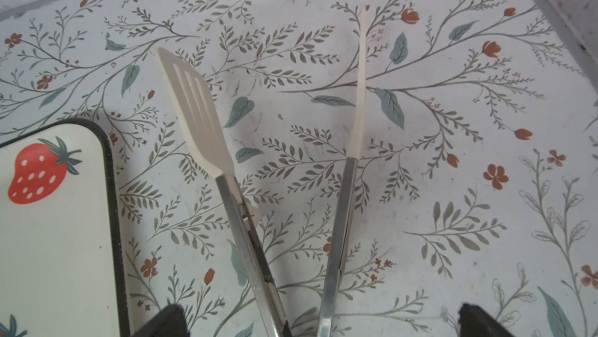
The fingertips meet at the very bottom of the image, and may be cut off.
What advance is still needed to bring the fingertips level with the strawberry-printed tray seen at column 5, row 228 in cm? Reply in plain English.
Around 12.4 cm forward.
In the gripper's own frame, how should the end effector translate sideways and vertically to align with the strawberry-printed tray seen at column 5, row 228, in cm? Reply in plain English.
The alignment correction needed for the strawberry-printed tray seen at column 5, row 228 in the end effector's frame is 25.6 cm to the left and 6.4 cm down.
